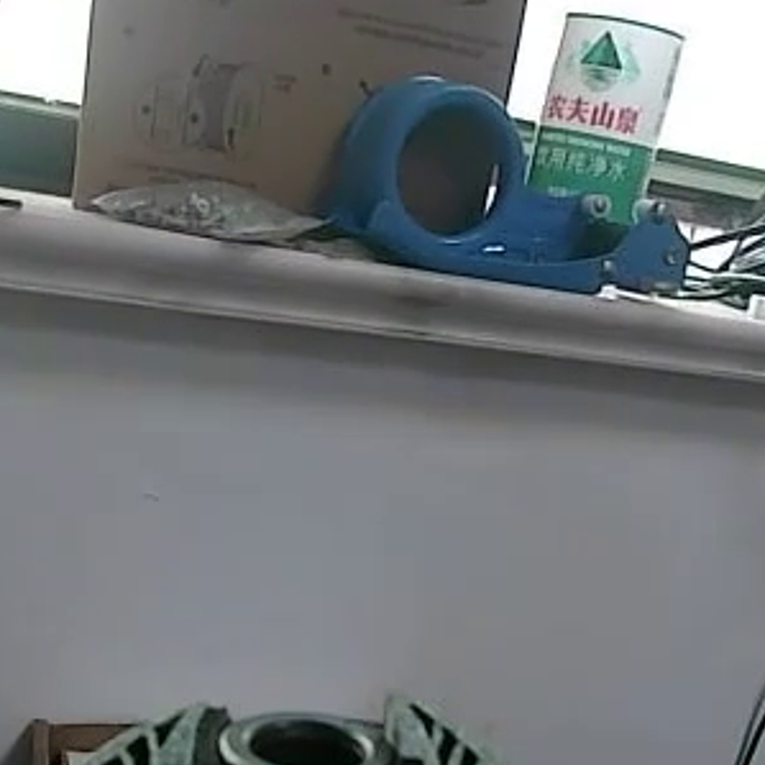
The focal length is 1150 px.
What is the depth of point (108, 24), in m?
0.451
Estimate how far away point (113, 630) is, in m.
0.519
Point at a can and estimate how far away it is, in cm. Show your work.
Location: (612, 116)
Edge pixels: (545, 102), (662, 131)
Size in the image = sqrt((662 - 545)^2 + (131 - 102)^2) = 121 px
Physical size ≈ 5.6 cm
Depth = focal length * physical size / size in the image = 1150 * 5.6 / 121 = 53.2 cm
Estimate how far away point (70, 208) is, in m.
0.432
